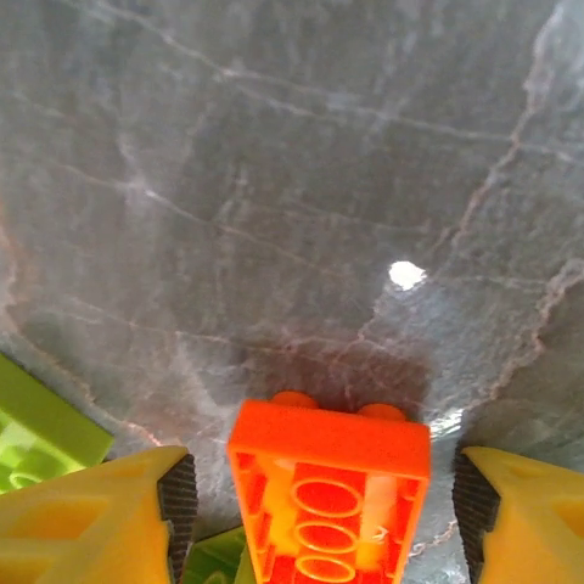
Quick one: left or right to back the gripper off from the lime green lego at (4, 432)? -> right
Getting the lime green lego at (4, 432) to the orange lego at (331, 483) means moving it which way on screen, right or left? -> right
